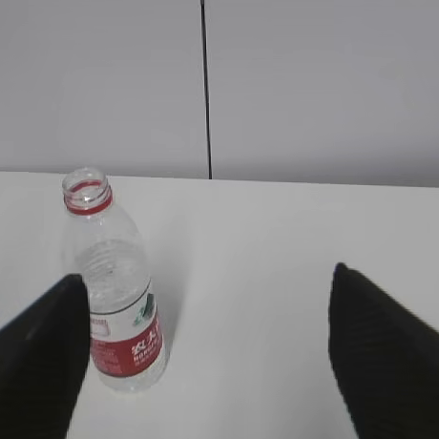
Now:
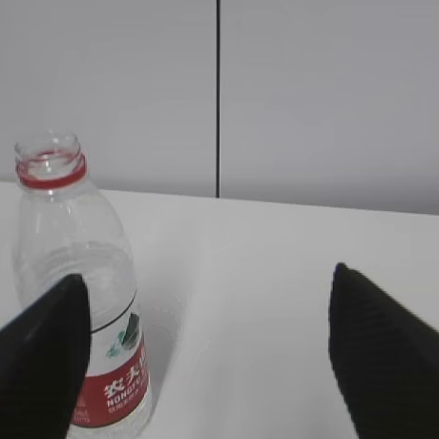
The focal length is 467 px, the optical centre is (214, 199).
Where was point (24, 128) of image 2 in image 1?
[34, 125]
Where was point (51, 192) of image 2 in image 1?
[89, 217]
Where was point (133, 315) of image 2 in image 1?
[149, 294]
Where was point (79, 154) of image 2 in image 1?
[106, 185]
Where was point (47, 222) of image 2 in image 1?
[86, 236]
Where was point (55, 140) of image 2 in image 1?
[89, 175]
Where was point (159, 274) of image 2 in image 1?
[163, 251]
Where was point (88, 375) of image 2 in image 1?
[119, 339]
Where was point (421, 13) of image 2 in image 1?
[378, 20]
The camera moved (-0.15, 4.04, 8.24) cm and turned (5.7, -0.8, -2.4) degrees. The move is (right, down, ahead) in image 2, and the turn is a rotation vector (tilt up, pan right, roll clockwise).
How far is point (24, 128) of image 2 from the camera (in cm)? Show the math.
In image 1: (34, 125)
Lens distortion: small
Corrected for the turn = (34, 125) rotated by (-5.7, 0.8, 2.4) degrees = (46, 165)
Shift in y = 165 - 128 = 37 px
Pixels from centre = 165 - 199 = -34 px
Depth = (focal length * move down - pixels from centre * move ahead) / shift = (467 * 4.04 - (-34) * 8.24) / 37 = (1886.68 - (-280.16)) / 37 = 2166.84 / 37 = 58.6 cm
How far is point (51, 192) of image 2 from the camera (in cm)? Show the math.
In image 1: (89, 217)
Lens distortion: small
Corrected for the turn = (89, 217) rotated by (-5.7, 0.8, 2.4) degrees = (93, 259)
Shift in y = 259 - 192 = 67 px
Pixels from centre = 259 - 199 = 60 px
Depth = (focal length * move down - pixels from centre * move ahead) / shift = (467 * 4.04 - 60 * 8.24) / 67 = (1886.68 - 494.4) / 67 = 1392.28 / 67 = 20.8 cm
